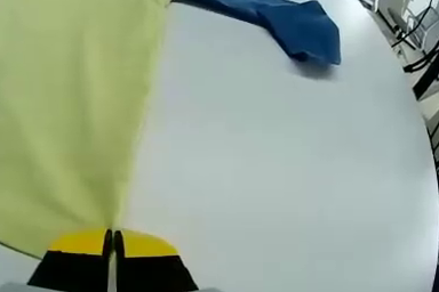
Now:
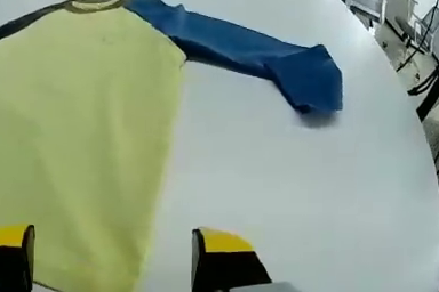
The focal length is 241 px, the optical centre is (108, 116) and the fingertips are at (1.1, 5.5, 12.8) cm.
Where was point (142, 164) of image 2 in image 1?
[119, 103]
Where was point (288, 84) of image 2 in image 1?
[282, 32]
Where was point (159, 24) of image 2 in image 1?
out of view
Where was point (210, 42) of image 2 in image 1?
out of view
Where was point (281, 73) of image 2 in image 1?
[276, 21]
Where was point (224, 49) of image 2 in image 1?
out of view
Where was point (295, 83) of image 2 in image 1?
[290, 32]
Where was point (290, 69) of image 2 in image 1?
[285, 18]
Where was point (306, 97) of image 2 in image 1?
[303, 46]
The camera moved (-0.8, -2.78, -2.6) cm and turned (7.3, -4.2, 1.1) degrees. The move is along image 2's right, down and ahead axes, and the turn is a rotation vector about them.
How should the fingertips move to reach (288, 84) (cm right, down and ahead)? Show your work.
In image 1: (282, 32)
Lens distortion: too large to triangulate
Estimated depth ≈ 20.1 cm
Right of the camera ≈ 18.9 cm
Down from the camera ≈ -3.4 cm
Offset = (right, down, depth) − fingertips = (18.9, -3.4, 20.1) − (1.1, 5.5, 12.8) = (17.8, -8.9, 7.3) cm
If I closed now, would that point be between the fingertips? no
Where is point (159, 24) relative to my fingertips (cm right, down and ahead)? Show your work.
In image 1: out of view, so can't triangulate
Estimated depth ≈ 30.6 cm
Right of the camera ≈ 6.9 cm
Down from the camera ≈ -12.6 cm
Offset = (right, down, depth) − fingertips = (6.9, -12.6, 30.6) − (1.1, 5.5, 12.8) = (5.8, -18.1, 17.8) cm
If I closed now, would that point be between the fingertips? no
